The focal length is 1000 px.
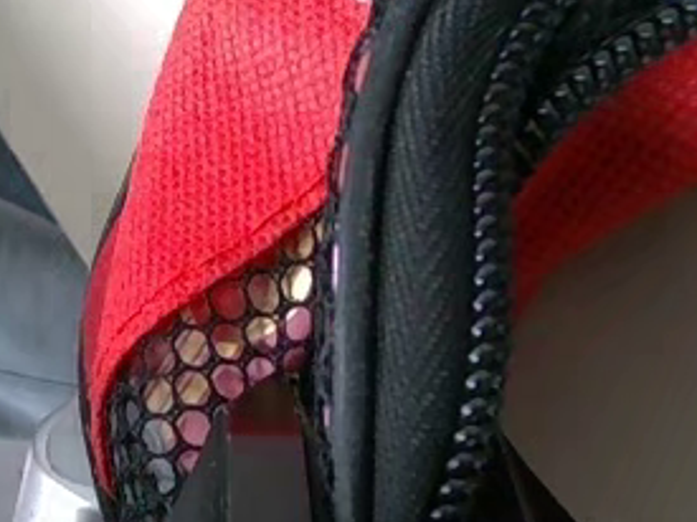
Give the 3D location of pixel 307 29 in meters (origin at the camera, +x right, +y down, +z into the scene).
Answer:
(-0.004, -0.023, 0.103)

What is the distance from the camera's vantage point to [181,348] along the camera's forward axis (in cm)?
10.0

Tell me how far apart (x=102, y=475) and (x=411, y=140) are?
0.06 metres

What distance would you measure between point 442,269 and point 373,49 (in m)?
0.02

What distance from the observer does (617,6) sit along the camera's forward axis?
0.08 metres

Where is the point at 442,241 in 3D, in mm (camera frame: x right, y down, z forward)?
(6, -1, 66)

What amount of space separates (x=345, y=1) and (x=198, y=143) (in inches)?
0.87

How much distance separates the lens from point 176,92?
117 millimetres

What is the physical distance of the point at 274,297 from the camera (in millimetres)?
96

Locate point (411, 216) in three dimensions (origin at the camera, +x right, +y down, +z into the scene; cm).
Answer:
(0.4, -0.3, 6.6)

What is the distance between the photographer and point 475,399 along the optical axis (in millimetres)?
66

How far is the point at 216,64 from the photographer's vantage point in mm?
112

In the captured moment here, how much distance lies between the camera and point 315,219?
3.72 inches

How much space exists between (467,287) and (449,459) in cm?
1.1

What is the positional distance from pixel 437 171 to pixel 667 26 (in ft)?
0.08

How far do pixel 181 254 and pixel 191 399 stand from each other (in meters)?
0.01

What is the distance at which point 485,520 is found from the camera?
69 millimetres

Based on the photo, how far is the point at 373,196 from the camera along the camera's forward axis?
2.63 inches
